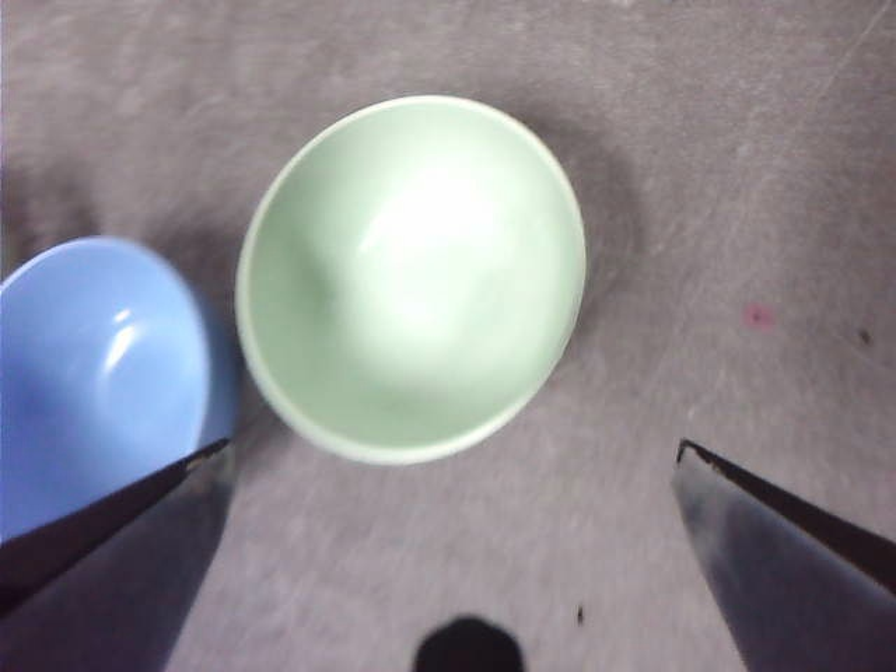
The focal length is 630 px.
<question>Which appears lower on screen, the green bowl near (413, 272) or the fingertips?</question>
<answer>The fingertips are lower in the picture.</answer>
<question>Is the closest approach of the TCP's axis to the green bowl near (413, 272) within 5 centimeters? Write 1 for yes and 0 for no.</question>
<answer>1</answer>
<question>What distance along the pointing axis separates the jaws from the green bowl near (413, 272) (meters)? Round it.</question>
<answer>About 0.16 meters along the axis.</answer>
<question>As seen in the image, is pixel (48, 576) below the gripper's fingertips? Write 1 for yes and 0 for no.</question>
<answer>1.</answer>
